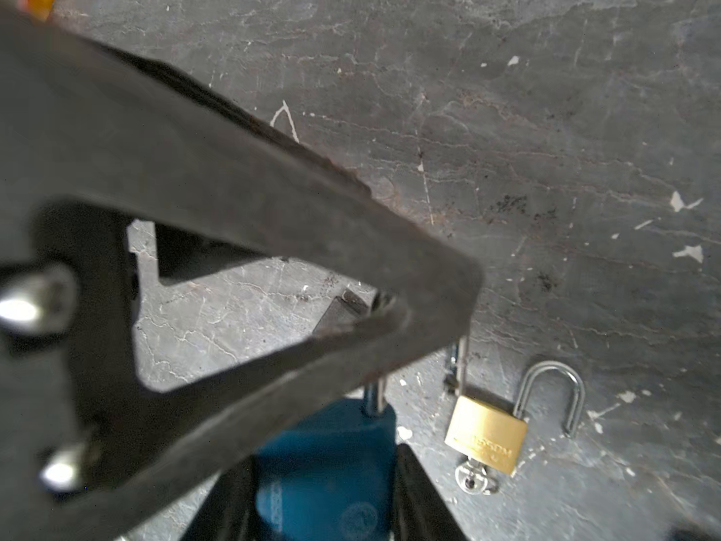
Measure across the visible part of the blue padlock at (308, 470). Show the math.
Real size ≈ 3.3 cm
Edges: (257, 470), (393, 470)
Apparent size = 393 - 257 = 136 px
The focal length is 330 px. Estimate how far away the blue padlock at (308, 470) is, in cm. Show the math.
Distance from the camera = focal length × real size / apparent size = 330 × 3.3 / 136 = 8.0 cm
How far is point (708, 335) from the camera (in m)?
0.158
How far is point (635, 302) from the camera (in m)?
0.168
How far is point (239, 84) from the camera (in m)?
0.272
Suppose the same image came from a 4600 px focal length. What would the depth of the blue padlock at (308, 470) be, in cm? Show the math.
Distance from the camera = focal length × real size / apparent size = 4600 × 3.3 / 136 = 111.6 cm
